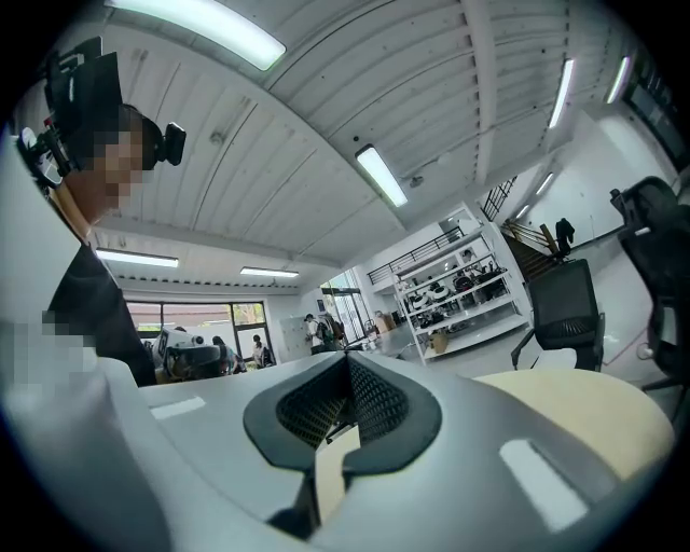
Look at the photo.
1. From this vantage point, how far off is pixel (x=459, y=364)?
Maybe 2.00 m.
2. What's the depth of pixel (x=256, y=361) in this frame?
About 3.52 m.
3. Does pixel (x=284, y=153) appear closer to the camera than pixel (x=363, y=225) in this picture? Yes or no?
yes
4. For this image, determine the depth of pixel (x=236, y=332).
3.51 m, roughly.
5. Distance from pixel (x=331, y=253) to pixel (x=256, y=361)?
Approximately 3.36 m.
